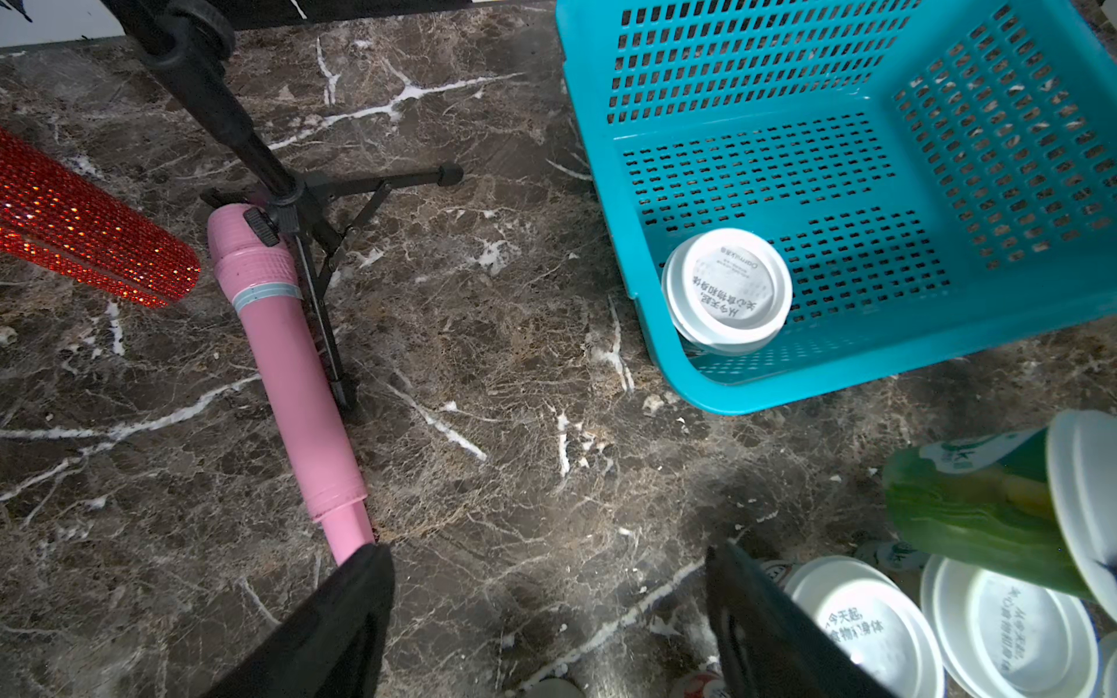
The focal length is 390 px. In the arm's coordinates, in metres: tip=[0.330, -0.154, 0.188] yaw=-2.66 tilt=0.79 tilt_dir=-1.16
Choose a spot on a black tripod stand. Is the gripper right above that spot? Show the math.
Black tripod stand: at (303, 200)
Going straight down, the gripper lands at: (530, 508)
Error right in the picture ≈ -0.133 m
Error up in the picture ≈ 0.158 m
Picture right, in the arm's axes = (cos(yaw), sin(yaw)) = (cos(-2.66), sin(-2.66)) = (-0.886, -0.463)
Picture up, in the arm's axes = (-sin(yaw), cos(yaw)) = (0.463, -0.886)
Move = error right × picture right + error up × picture up = -0.133 × (-0.886, -0.463) + 0.158 × (0.463, -0.886) = (0.191, -0.078) m
Goal = tip + move = (0.330, -0.154) + (0.191, -0.078) = (0.521, -0.232) m
Length of the move = √(0.191² + (-0.078)²) = 0.206 m
Lined up (within 0.02 m)? 0.206 ≥ 0.02, so no
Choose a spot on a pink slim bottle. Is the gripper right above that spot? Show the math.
Pink slim bottle: at (289, 362)
Going straight down, the gripper lands at: (530, 508)
Error right in the picture ≈ -0.150 m
Error up in the picture ≈ 0.082 m
Picture right, in the arm's axes = (cos(yaw), sin(yaw)) = (cos(-2.66), sin(-2.66)) = (-0.886, -0.463)
Picture up, in the arm's axes = (-sin(yaw), cos(yaw)) = (0.463, -0.886)
Move = error right × picture right + error up × picture up = -0.150 × (-0.886, -0.463) + 0.082 × (0.463, -0.886) = (0.171, -0.003) m
Goal = tip + move = (0.330, -0.154) + (0.171, -0.003) = (0.501, -0.157) m
Length of the move = √(0.171² + (-0.003)²) = 0.171 m
Lined up (within 0.02 m)? 0.171 ≥ 0.02, so no
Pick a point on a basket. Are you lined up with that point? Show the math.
Basket: at (846, 375)
Going straight down, the gripper lands at: (530, 508)
Error right in the picture ≈ 0.146 m
Error up in the picture ≈ 0.060 m
Picture right, in the arm's axes = (cos(yaw), sin(yaw)) = (cos(-2.66), sin(-2.66)) = (-0.886, -0.463)
Picture up, in the arm's axes = (-sin(yaw), cos(yaw)) = (0.463, -0.886)
Move = error right × picture right + error up × picture up = 0.146 × (-0.886, -0.463) + 0.060 × (0.463, -0.886) = (-0.102, -0.121) m
Goal = tip + move = (0.330, -0.154) + (-0.102, -0.121) = (0.228, -0.275) m
Length of the move = √((-0.102)² + (-0.121)²) = 0.158 m
Lined up (within 0.02 m)? 0.158 ≥ 0.02, so no
